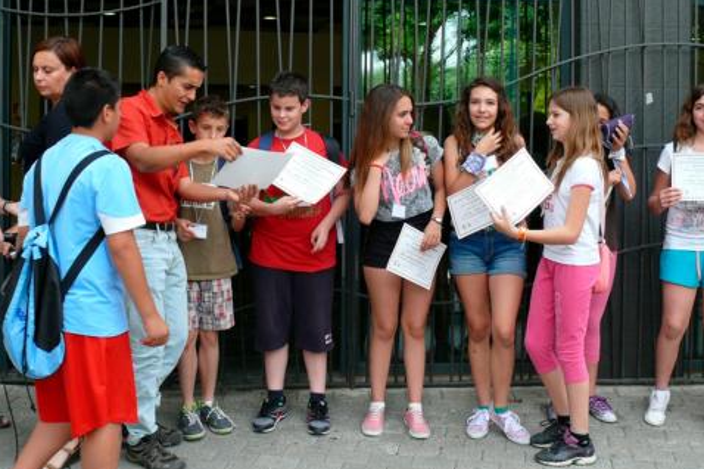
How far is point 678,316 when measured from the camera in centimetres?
505

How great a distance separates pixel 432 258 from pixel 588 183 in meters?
0.92

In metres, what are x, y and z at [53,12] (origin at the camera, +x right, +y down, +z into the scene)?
(-1.89, -1.41, 5.87)

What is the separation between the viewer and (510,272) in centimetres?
477

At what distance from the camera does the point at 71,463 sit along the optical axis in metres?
4.43

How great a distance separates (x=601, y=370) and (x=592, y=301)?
0.98 m

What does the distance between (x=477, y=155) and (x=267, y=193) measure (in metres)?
1.12

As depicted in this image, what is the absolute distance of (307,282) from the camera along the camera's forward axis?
5.02m

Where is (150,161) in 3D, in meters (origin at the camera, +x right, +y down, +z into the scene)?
(-0.90, -0.32, 4.14)

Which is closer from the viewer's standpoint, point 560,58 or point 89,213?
point 89,213

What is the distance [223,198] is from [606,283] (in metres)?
2.03

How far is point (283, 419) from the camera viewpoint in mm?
5157

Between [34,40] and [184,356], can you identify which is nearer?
[184,356]

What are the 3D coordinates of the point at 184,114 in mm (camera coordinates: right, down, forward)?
(-980, -704, 5445)

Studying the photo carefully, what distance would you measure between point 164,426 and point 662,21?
3.76 m

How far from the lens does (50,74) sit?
4.35m

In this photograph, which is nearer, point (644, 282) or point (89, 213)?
point (89, 213)

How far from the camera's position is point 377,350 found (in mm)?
5055

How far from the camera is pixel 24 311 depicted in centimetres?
338

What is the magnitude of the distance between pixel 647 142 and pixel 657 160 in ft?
0.42

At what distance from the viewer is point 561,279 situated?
451 centimetres

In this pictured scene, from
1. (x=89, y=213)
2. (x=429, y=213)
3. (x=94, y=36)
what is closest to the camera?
(x=89, y=213)

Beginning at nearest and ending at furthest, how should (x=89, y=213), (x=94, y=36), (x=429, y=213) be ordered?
(x=89, y=213), (x=429, y=213), (x=94, y=36)
